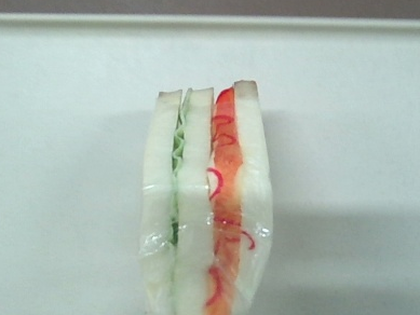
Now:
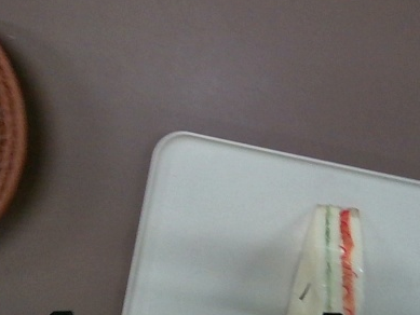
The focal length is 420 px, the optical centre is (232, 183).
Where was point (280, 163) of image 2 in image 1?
[91, 39]
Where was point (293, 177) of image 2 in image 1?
[121, 61]
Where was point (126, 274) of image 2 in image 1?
out of view
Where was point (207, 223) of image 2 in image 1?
out of view
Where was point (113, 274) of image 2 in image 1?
out of view
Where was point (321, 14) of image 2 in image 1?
out of view
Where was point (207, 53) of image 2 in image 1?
out of view
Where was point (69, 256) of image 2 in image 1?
out of view
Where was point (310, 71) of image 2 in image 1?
out of view
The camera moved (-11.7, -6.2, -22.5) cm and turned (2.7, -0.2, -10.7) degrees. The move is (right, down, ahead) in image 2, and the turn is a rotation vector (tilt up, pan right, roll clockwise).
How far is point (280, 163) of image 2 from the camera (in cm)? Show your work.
In image 1: (91, 39)
Lens distortion: small
Corrected for the turn = (91, 39) rotated by (-2.7, 0.2, 10.7) degrees = (122, 38)
Parallax in x = 122 - 280 = -158 px
Pixels from centre = 122 - 232 = -110 px
Depth = (focal length * move right - pixels from centre * move ahead) / parallax = (420 * (-11.7) - (-110) * (-22.5)) / (-158) = (-4914 - 2475) / (-158) = -7389 / (-158) = 46.8 cm
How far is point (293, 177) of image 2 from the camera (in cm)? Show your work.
In image 1: (121, 61)
Lens distortion: small
Corrected for the turn = (121, 61) rotated by (-2.7, 0.2, 10.7) degrees = (146, 64)
Parallax in x = 146 - 293 = -147 px
Pixels from centre = 146 - 232 = -86 px
Depth = (focal length * move right - pixels from centre * move ahead) / parallax = (420 * (-11.7) - (-86) * (-22.5)) / (-147) = (-4914 - 1935) / (-147) = -6849 / (-147) = 46.6 cm
